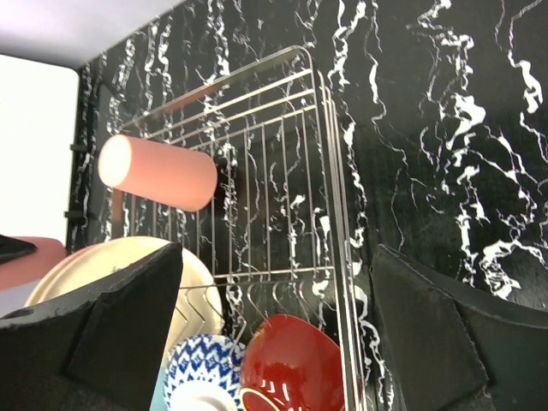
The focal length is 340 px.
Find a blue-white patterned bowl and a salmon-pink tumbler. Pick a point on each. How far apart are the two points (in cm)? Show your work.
Blue-white patterned bowl: pixel (200, 372), depth ≈ 32.7 cm
Salmon-pink tumbler: pixel (174, 175), depth ≈ 40.9 cm
Difference in the image plane ≈ 20.7 cm
Depth difference = 40.9 - 32.7 = 8.2 cm
Straight-line distance = sqrt(difference in the image plane^2 + depth difference^2) = sqrt(20.7^2 + 8.2^2) = 22.3 cm
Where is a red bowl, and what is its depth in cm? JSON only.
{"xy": [292, 368], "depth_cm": 28.0}
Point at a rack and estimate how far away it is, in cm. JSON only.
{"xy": [271, 235], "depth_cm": 43.8}
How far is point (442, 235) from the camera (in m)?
0.331
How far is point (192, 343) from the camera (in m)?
0.351
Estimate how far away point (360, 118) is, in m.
0.395
